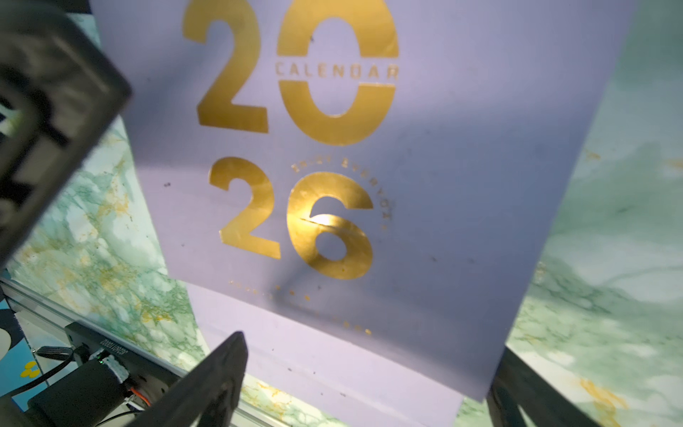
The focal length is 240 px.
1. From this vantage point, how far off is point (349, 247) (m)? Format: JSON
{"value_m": 0.080}
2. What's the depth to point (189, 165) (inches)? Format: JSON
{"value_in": 3.7}
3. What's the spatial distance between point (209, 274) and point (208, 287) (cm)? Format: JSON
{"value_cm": 0.9}
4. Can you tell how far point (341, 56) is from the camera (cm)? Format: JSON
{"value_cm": 6.2}
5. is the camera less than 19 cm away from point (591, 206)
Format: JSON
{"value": true}
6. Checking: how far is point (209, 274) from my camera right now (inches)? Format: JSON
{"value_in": 4.5}
